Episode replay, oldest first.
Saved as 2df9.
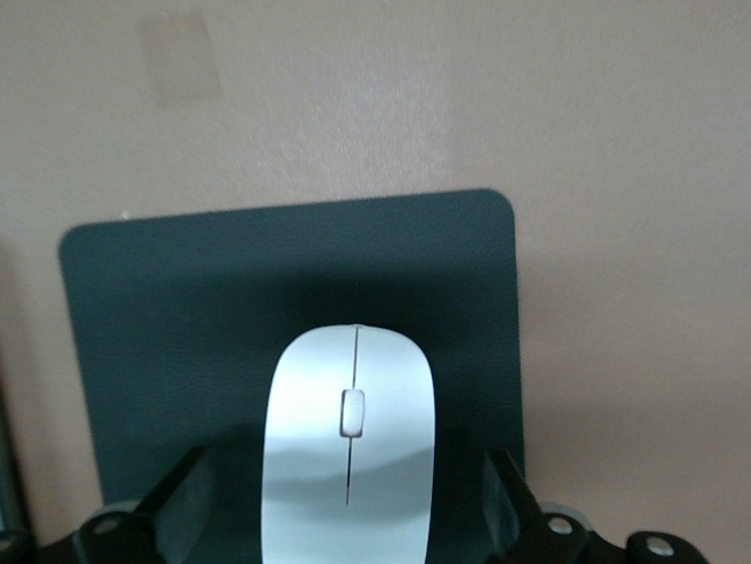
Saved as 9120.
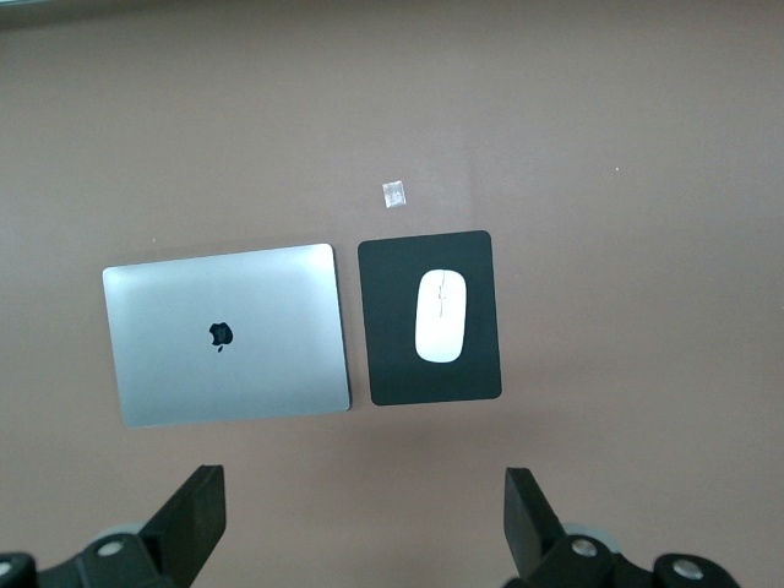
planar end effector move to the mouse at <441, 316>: Right: 6.5 centimetres / up: 0.5 centimetres
